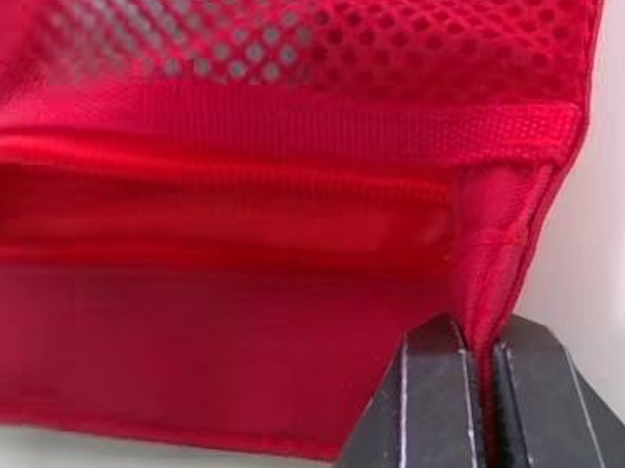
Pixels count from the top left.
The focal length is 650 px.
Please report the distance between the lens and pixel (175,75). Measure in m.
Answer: The camera is 0.116 meters from pixel (175,75).
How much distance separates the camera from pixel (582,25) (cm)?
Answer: 9.9 centimeters.
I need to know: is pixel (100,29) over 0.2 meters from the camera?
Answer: Nope.
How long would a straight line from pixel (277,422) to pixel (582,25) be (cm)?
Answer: Around 7.8 centimeters.
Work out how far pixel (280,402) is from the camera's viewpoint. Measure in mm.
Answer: Somewhere near 100 millimeters.
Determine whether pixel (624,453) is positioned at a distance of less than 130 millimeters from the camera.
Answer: Yep.
